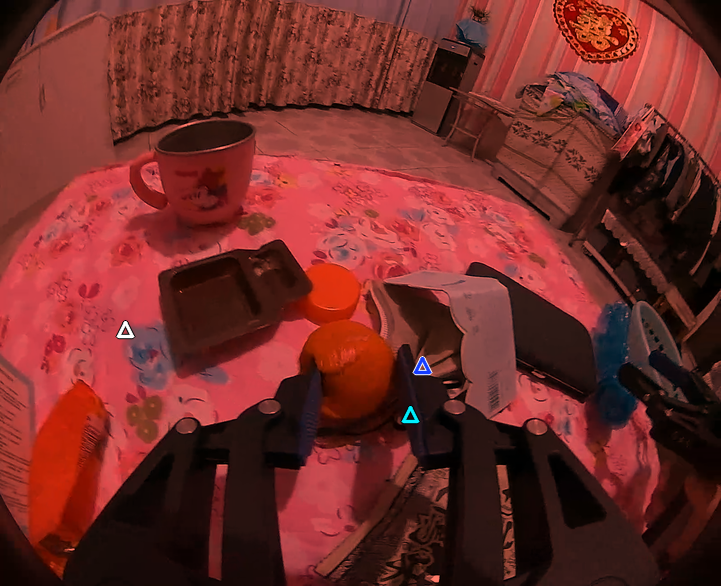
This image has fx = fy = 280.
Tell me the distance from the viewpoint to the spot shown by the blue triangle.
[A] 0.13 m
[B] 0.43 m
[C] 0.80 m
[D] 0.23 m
A
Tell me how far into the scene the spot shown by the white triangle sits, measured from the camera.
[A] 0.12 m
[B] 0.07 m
A
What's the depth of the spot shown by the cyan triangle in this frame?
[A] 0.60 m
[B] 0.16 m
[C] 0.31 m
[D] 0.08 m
D
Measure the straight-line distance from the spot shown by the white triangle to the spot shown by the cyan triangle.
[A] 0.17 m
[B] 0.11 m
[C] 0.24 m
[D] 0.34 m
A
